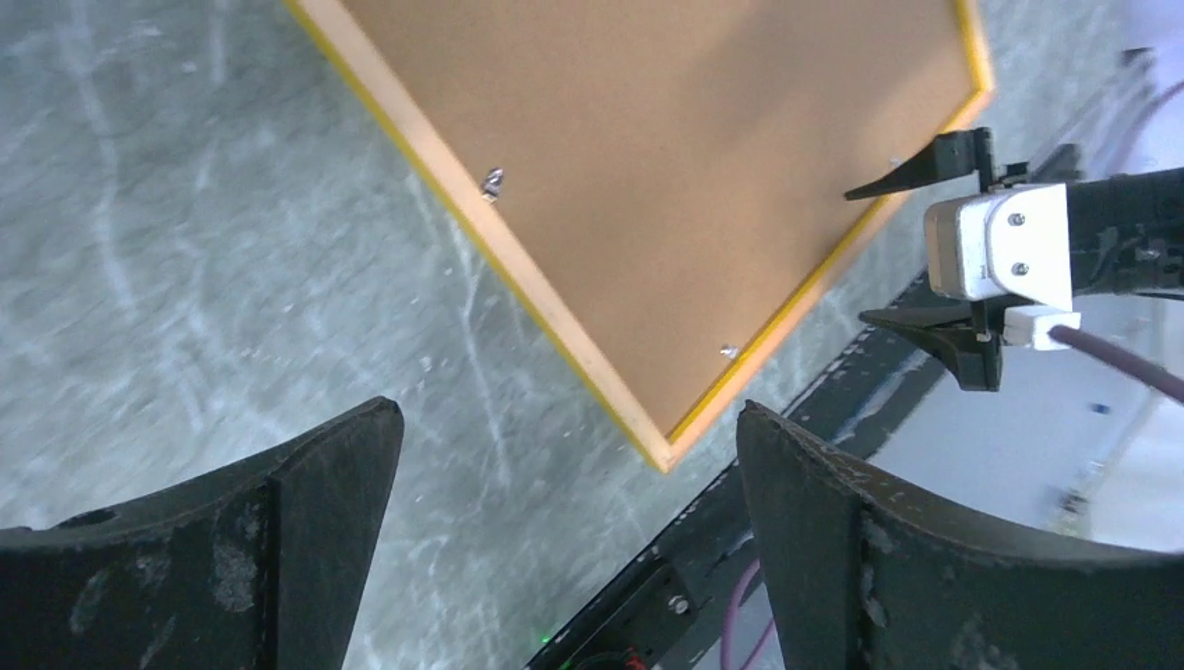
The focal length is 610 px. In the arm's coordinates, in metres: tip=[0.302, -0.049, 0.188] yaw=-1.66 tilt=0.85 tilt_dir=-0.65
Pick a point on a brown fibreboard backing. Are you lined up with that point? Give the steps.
Brown fibreboard backing: at (684, 122)
Where the gripper would land if lowered straight down: (391, 311)
Offset right in the picture ≈ 0.180 m
Offset up in the picture ≈ 0.104 m
Picture right, in the arm's axes = (cos(yaw), sin(yaw)) = (cos(-1.66), sin(-1.66)) = (-0.089, -0.996)
Picture up, in the arm's axes = (-sin(yaw), cos(yaw)) = (0.996, -0.089)
Move = offset right × picture right + offset up × picture up = 0.180 × (-0.089, -0.996) + 0.104 × (0.996, -0.089) = (0.088, -0.189) m
New position = tip + move = (0.302, -0.049) + (0.088, -0.189) = (0.390, -0.238) m
Distance to move = √(0.088² + (-0.189)²) = 0.208 m
Lined up (within 0.02 m)? 0.208 ≥ 0.02, so no
